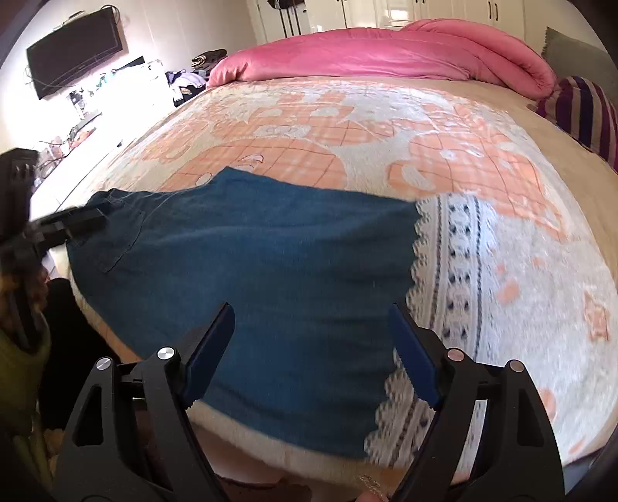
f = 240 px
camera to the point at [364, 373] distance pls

About 123 millimeters from the camera.

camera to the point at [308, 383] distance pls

About 127 millimeters from the camera.

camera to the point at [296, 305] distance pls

About 161 millimeters from the camera.

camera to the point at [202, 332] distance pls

About 81 millimeters from the camera.

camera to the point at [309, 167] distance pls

About 285 millimeters from the camera.

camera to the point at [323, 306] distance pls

About 156 millimeters from the camera.

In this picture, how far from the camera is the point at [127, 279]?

Estimated at 206 millimeters.

